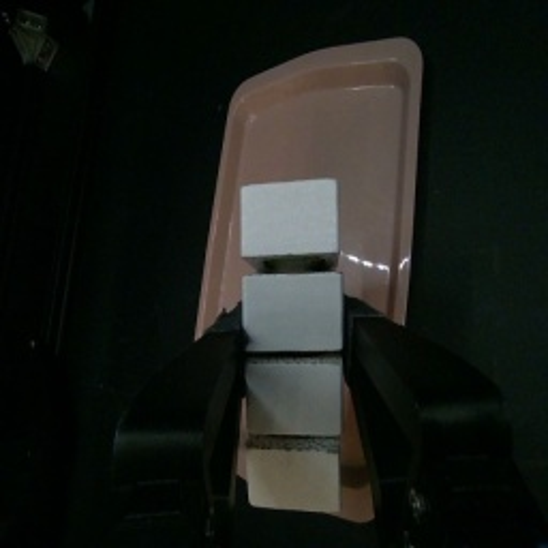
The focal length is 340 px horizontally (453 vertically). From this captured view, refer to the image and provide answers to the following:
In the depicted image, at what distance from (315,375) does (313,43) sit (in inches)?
7.91

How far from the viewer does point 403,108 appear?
0.640 ft

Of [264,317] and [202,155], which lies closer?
[264,317]

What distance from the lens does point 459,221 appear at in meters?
0.172

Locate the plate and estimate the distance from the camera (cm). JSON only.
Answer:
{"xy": [324, 129], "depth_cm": 22.6}

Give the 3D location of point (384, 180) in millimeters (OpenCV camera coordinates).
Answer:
(64, -40, 197)

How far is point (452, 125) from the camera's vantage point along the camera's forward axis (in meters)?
0.182

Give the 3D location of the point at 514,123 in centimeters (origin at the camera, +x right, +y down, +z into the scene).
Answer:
(11.9, -5.6, 16.6)

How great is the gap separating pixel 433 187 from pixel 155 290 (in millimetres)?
229

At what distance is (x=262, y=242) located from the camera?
0.111m

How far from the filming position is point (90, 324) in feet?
1.129

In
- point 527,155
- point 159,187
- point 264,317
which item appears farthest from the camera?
point 159,187

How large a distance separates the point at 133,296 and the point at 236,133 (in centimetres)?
15.0

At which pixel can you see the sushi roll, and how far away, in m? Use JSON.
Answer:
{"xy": [298, 420], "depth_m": 0.114}

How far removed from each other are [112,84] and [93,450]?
31.2 centimetres

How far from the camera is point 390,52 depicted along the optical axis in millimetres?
198

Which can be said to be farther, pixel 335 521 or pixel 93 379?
pixel 93 379

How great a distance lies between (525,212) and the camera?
0.517 feet

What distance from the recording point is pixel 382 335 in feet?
0.341
